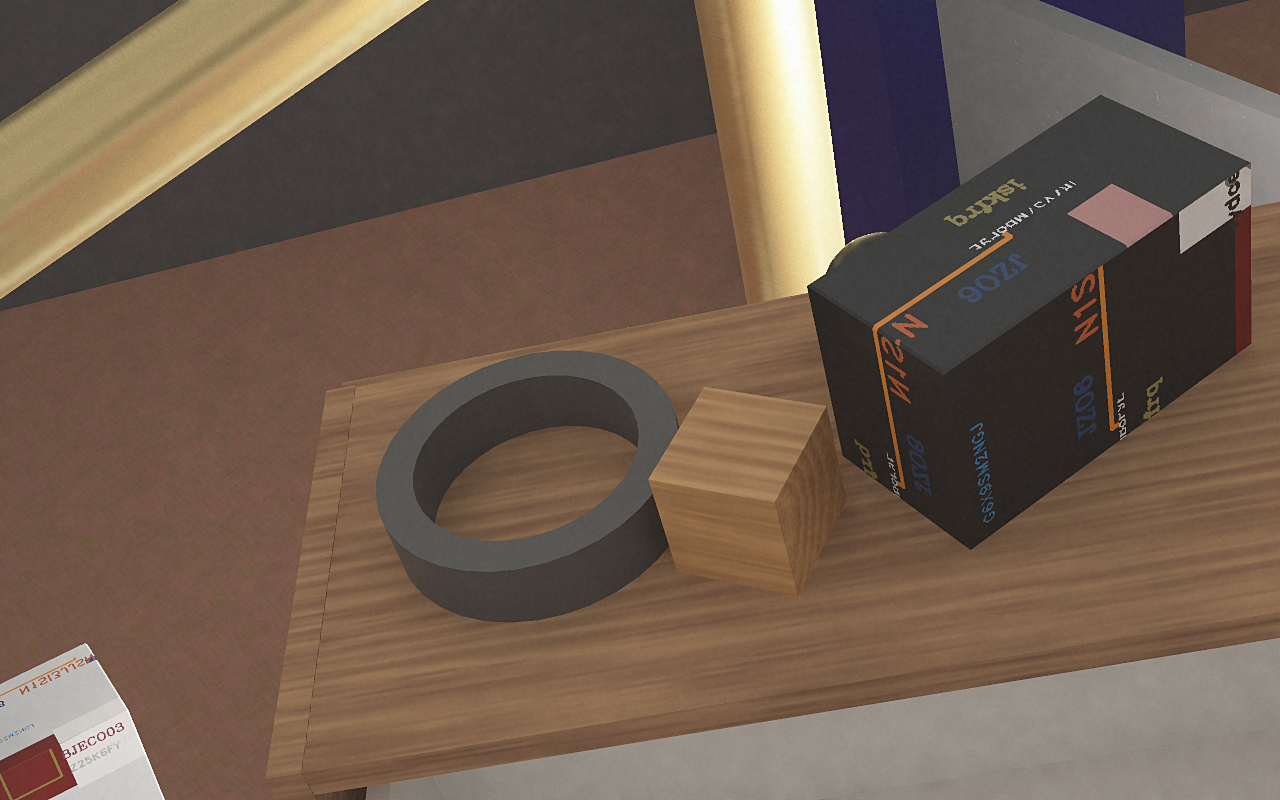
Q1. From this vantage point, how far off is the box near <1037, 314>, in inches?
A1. Approx. 20.2 inches.

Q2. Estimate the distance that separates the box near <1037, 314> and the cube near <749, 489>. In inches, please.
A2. Approx. 3.8 inches.

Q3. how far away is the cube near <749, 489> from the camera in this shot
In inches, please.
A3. Approx. 20.8 inches.

